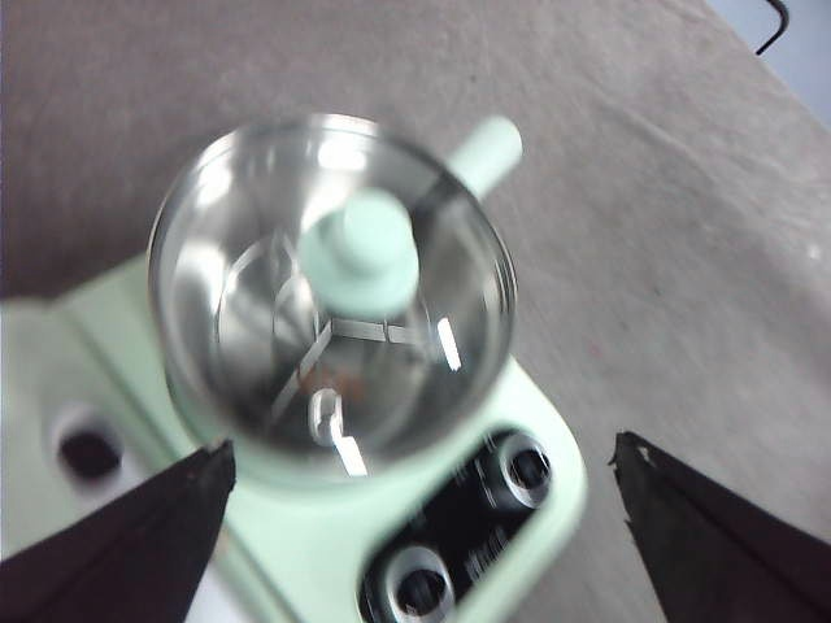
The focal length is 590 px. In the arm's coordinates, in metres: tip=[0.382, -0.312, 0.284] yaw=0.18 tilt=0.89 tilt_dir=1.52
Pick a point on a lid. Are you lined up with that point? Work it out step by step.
Lid: at (261, 312)
Going straight down, the gripper lands at: (321, 557)
Error right in the picture: about -0.042 m
Error up in the picture: about 0.089 m
Picture right, in the arm's axes = (cos(yaw), sin(yaw)) = (cos(0.18), sin(0.18)) = (0.984, 0.179)
Picture up, in the arm's axes = (-sin(yaw), cos(yaw)) = (-0.179, 0.984)
Move = error right * picture right + error up * picture up = -0.042 * (0.984, 0.179) + 0.089 * (-0.179, 0.984) = (-0.057, 0.080) m
Goal = tip + move = (0.382, -0.312) + (-0.057, 0.080) = (0.325, -0.232) m
Length of the move = sqrt((-0.057)^2 + 0.080^2) = 0.098 m
Lined up (within 0.02 m)? 0.098 >= 0.02, so no
